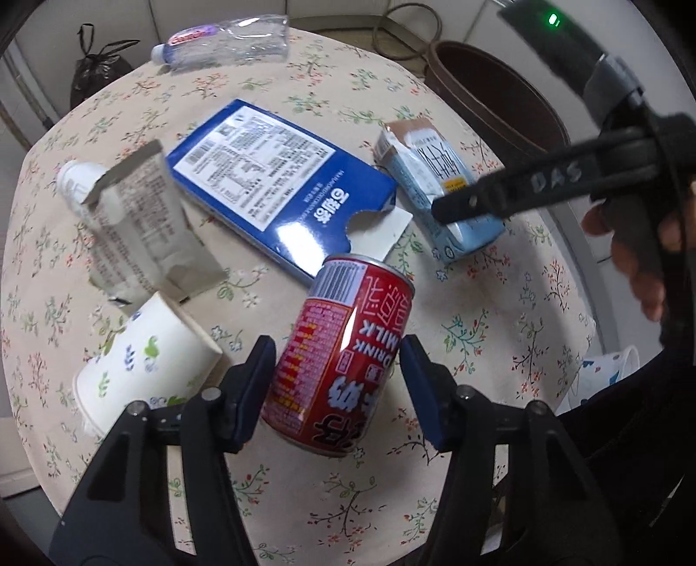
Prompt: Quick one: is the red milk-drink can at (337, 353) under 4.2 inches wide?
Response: yes

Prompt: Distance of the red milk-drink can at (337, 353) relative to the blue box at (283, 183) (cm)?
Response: About 12 centimeters.

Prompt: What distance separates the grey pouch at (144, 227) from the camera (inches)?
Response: Roughly 4 inches from the viewpoint.

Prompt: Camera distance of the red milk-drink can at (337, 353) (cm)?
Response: Its depth is about 10 centimeters.

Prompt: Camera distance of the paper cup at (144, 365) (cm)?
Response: Roughly 10 centimeters from the viewpoint.

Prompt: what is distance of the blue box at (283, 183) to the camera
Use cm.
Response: I'd say 16 centimeters.

